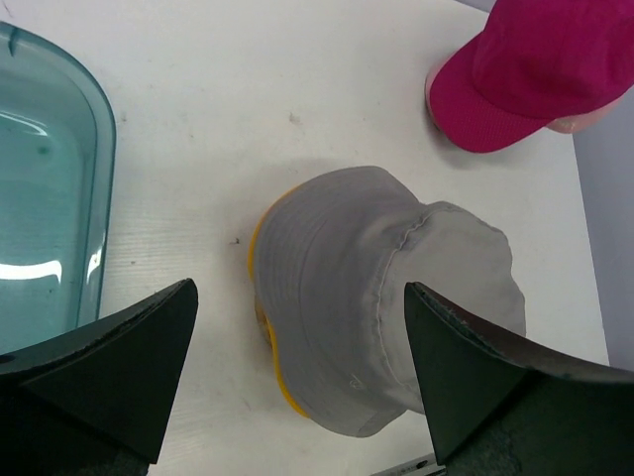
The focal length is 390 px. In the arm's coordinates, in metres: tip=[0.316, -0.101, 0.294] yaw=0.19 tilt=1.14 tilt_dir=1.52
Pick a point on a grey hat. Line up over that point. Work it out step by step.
Grey hat: pixel (342, 243)
Where the gripper would land: (183, 305)
Offset right in the picture ≈ 0.077 m
Offset up in the picture ≈ 0.041 m
Picture right, in the arm's axes = (cos(yaw), sin(yaw)) = (cos(0.19), sin(0.19)) = (0.982, 0.189)
Picture up, in the arm's axes = (-sin(yaw), cos(yaw)) = (-0.189, 0.982)
Move = offset right × picture right + offset up × picture up = 0.077 × (0.982, 0.189) + 0.041 × (-0.189, 0.982) = (0.068, 0.055) m
New position = tip + move = (0.316, -0.101) + (0.068, 0.055) = (0.384, -0.046) m
Distance to move = √(0.068² + 0.055²) = 0.087 m
Lined up before the move (within 0.02 m)? 0.087 ≥ 0.02, so no
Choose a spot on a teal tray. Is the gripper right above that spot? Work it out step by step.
Teal tray: pixel (57, 134)
Where the gripper would land: (183, 305)
Offset right in the picture ≈ -0.125 m
Offset up in the picture ≈ 0.152 m
Picture right, in the arm's axes = (cos(yaw), sin(yaw)) = (cos(0.19), sin(0.19)) = (0.982, 0.189)
Picture up, in the arm's axes = (-sin(yaw), cos(yaw)) = (-0.189, 0.982)
Move = offset right × picture right + offset up × picture up = -0.125 × (0.982, 0.189) + 0.152 × (-0.189, 0.982) = (-0.151, 0.126) m
New position = tip + move = (0.316, -0.101) + (-0.151, 0.126) = (0.165, 0.025) m
Distance to move = √((-0.151)² + 0.126²) = 0.197 m
Lined up (within 0.02 m)? 0.197 ≥ 0.02, so no
